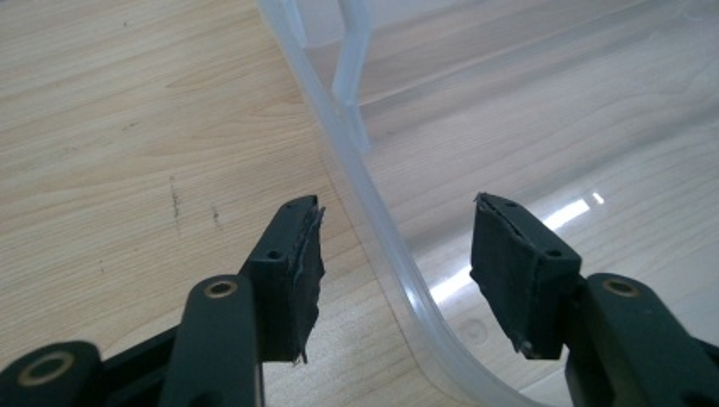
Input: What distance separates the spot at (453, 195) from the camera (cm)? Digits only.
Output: 20.2
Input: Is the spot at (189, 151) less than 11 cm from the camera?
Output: No.
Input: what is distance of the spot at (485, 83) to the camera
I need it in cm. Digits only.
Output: 24.0
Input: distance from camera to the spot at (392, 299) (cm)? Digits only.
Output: 17.8
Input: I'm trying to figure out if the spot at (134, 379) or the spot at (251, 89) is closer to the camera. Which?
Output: spot at (134, 379)
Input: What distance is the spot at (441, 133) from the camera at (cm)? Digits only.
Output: 22.3
